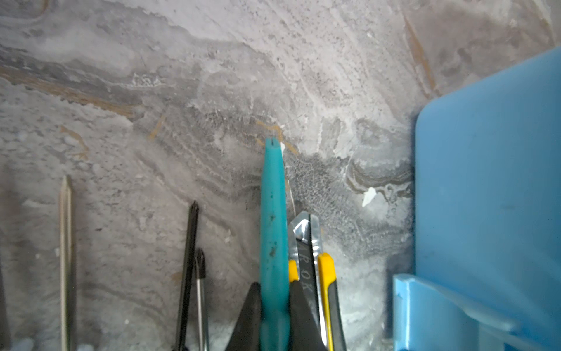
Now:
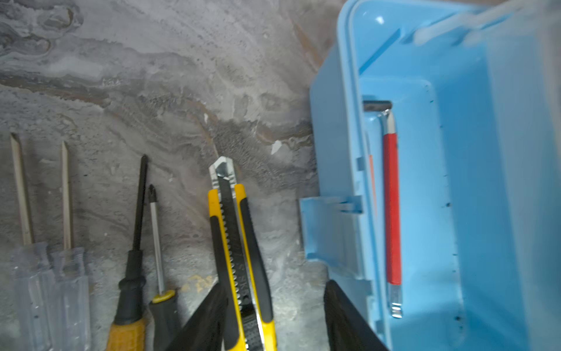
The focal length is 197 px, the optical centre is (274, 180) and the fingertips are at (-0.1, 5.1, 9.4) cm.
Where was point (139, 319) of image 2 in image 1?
out of view
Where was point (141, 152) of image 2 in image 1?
[187, 196]
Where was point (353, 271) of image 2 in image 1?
out of view
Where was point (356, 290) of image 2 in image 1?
out of view
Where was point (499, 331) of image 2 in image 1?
out of view
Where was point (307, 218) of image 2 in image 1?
[406, 307]
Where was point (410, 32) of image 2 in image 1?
out of view
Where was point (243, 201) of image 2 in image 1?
[332, 284]
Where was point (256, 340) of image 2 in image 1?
out of view
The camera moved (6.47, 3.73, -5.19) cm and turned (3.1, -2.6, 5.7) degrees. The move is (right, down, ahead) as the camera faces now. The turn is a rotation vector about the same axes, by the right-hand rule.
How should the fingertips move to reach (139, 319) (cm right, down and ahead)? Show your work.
In image 1: out of view, so can't triangulate
Estimated depth ≈ 13.3 cm
Right of the camera ≈ -9.2 cm
Down from the camera ≈ 8.8 cm
From the fingertips = (right, down, depth) − fingertips = (-9.2, 8.8, 13.3) − (-0.1, 5.1, 9.4) = (-9.1, 3.7, 3.9) cm
If I closed now, would that point be between the fingertips? no
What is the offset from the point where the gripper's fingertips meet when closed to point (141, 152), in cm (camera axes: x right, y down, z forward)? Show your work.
In image 1: (187, 196)
Lens distortion: small
Without the rotation = (187, 196) rotated by (-3.1, 2.6, -5.7) degrees = (199, 214)
Parallax in y = 214 − 152 = 62 px
Pixels from centre = 214 − 180 = 34 px
Depth = (focal length × move down − pixels from centre × move ahead) ÷ parallax = (197 × 3.73 − 34 × (-5.19)) ÷ 62 = (734.81 − (-176.46)) ÷ 62 = 911.27 ÷ 62 = 14.7 cm
Right of the camera = (x − centre x) × depth ÷ focal length = (141 − 274) × 14.7 ÷ 197 = -9.9 cm
Down from the camera = (y − centre y) × depth ÷ focal length = (152 − 180) × 14.7 ÷ 197 = -2.1 cm
From the fingertips = (right, down, depth) − fingertips = (-9.9, -2.1, 14.7) − (-0.1, 5.1, 9.4) = (-9.8, -7.2, 5.3) cm
If I closed now, would that point be between the fingertips? no
